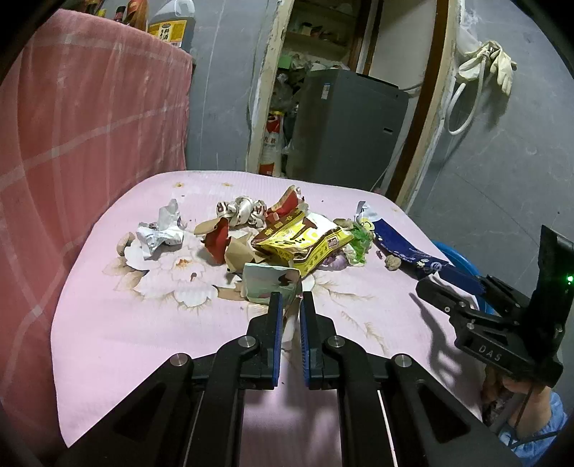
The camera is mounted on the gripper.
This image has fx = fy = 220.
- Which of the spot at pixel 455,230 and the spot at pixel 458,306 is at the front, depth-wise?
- The spot at pixel 458,306.
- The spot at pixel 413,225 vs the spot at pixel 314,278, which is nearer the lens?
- The spot at pixel 314,278.
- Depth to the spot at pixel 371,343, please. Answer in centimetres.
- About 13.3 centimeters.
